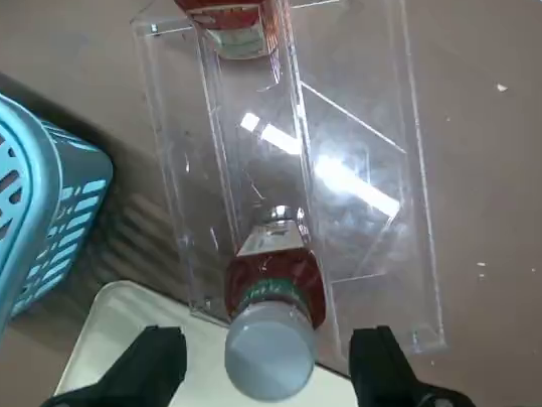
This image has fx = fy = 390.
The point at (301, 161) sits 0.427 meters from the camera.
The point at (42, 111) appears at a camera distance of 0.439 meters.
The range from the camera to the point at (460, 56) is 0.408 meters.
